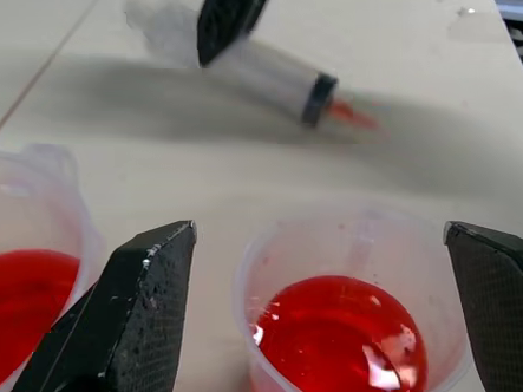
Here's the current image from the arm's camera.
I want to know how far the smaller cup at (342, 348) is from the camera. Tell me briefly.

Maybe 18.1 centimetres.

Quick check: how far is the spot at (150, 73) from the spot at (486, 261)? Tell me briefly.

Just about 31.7 centimetres.

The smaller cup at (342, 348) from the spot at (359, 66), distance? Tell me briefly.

It comes to 25.9 centimetres.

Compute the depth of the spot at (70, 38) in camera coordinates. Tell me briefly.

The depth is 39.2 centimetres.

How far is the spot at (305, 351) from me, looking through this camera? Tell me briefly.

18.0 centimetres or so.

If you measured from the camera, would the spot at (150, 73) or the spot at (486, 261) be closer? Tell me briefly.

The spot at (486, 261), I think.

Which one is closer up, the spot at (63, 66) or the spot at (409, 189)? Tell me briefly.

Pretty sure it's the spot at (409, 189).

